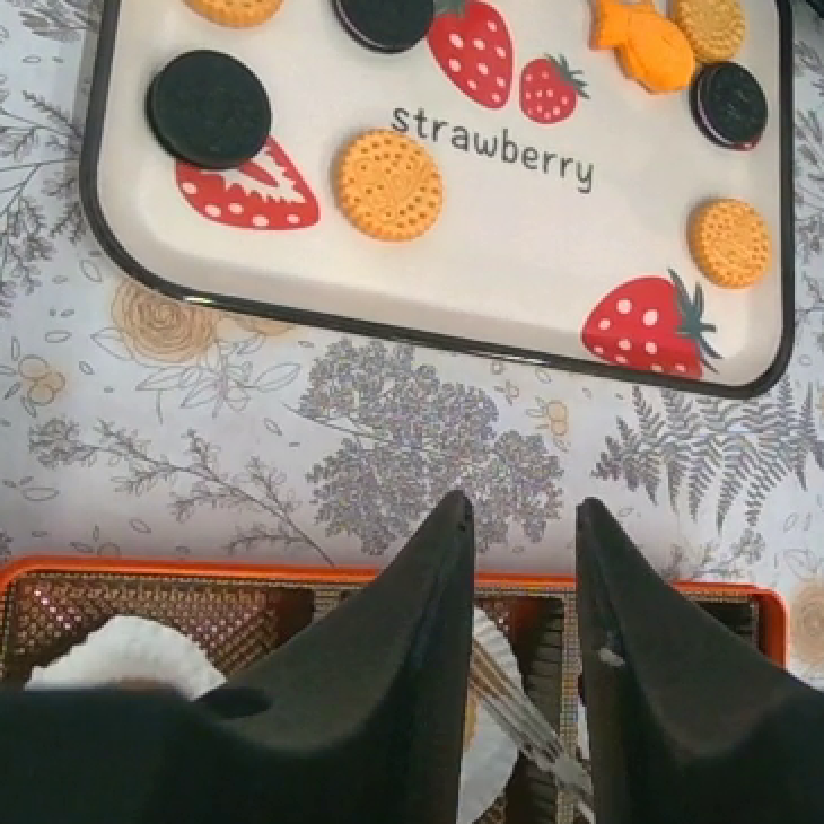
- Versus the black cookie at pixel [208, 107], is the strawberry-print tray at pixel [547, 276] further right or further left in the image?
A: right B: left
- A
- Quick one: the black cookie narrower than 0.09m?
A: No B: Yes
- B
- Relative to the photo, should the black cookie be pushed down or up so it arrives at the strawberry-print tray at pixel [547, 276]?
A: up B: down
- B
